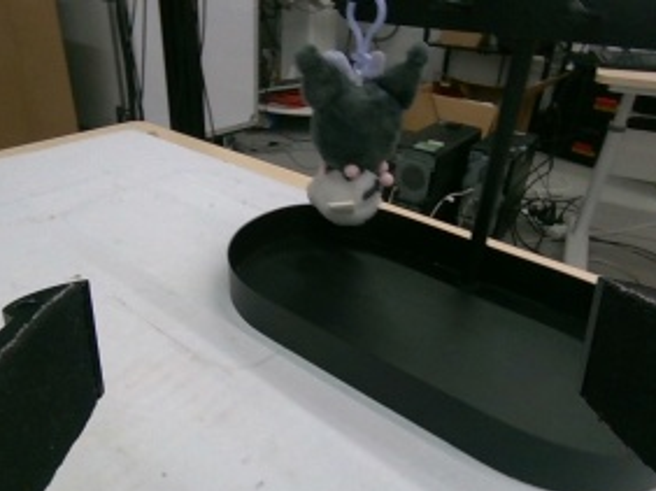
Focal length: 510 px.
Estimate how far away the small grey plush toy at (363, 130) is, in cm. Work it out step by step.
Real size: about 9.8 cm
Opposite edges: (362, 76), (365, 221)
Size in pixels = sqrt((365 - 362)^2 + (221 - 76)^2) = 145 px
Depth = focal length * real size / size in pixels = 510 * 9.8 / 145 = 34.5 cm
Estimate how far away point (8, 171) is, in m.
0.55
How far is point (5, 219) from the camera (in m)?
0.45
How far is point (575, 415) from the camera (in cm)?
26.8
